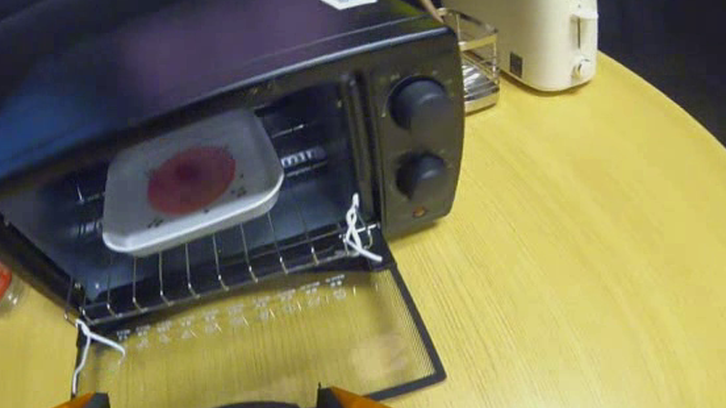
Q: From the viewpoint of this shot, is the black toaster oven seen at (215, 67) under 0.3 metres away? (yes/no)
A: yes
Q: Hey, which is nearer the camera, the spot at (259, 315) or the white slot toaster seen at (524, 15)?
A: spot at (259, 315)
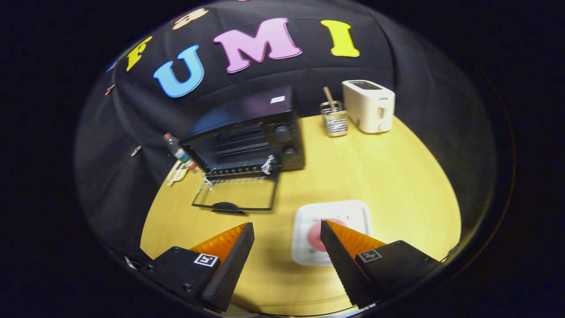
Q: From the viewpoint of this shot, is the black toaster oven seen at (247, 137) under 0.22 metres away? (yes/no)
A: no
Q: Hey, which is nearer the camera, the white square plate seen at (303, 234) or the small bottle seen at (176, 150)?
A: white square plate
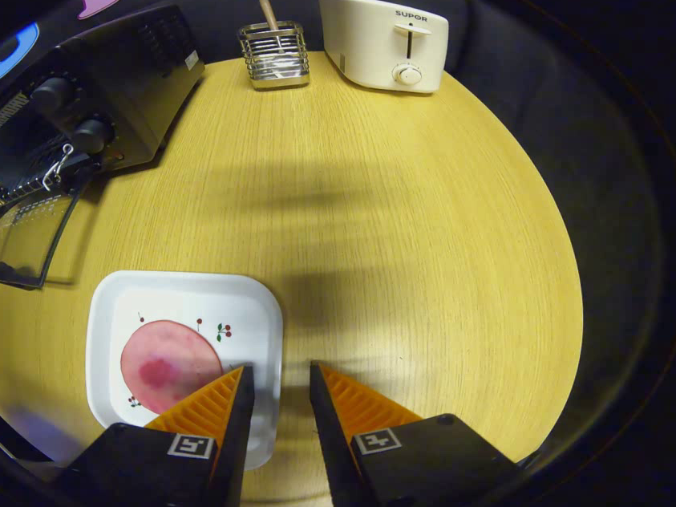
Q: From the viewpoint of this shot, is the white square plate seen at (208, 300) under 0.2 metres away? (yes/no)
A: yes
